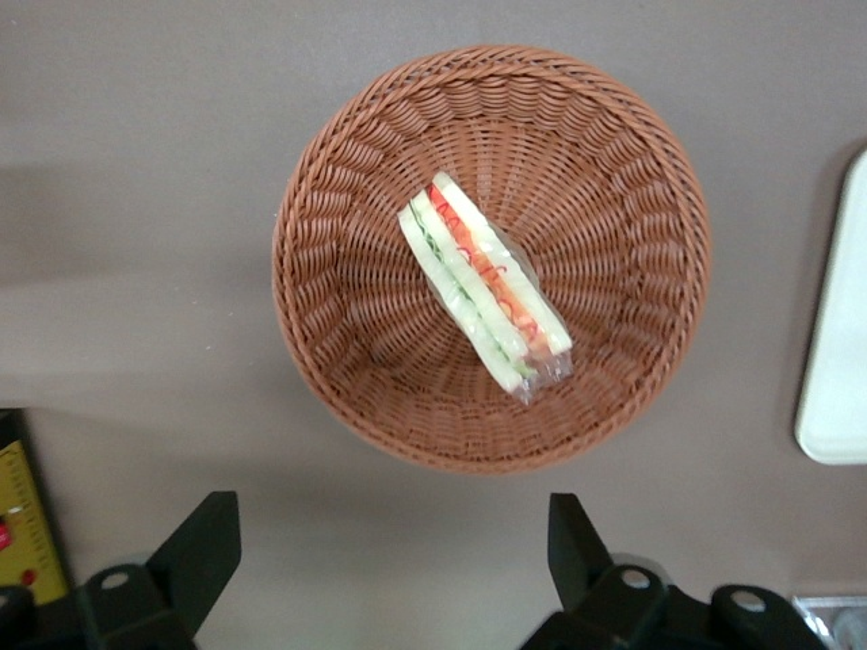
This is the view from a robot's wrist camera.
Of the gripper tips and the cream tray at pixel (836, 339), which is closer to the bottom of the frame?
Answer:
the gripper tips
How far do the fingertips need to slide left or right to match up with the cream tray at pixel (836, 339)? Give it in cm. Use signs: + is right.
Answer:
+33.5
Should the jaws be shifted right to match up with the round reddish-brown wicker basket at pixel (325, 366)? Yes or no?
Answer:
no
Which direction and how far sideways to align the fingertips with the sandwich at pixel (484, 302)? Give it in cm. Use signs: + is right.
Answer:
+4.0
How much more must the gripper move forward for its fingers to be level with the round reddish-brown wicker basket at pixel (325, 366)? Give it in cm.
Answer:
21.9
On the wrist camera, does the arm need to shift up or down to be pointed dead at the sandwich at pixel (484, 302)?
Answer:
up
